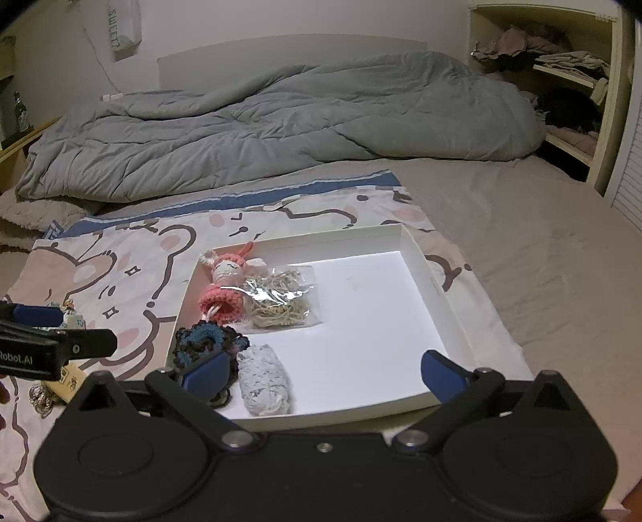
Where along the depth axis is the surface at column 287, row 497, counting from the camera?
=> 4.0 centimeters
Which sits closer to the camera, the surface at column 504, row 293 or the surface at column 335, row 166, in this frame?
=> the surface at column 504, row 293
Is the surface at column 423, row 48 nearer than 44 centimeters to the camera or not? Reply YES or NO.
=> NO
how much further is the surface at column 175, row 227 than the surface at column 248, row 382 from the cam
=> 27.7 centimeters
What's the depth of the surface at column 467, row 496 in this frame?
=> 3.7 centimeters
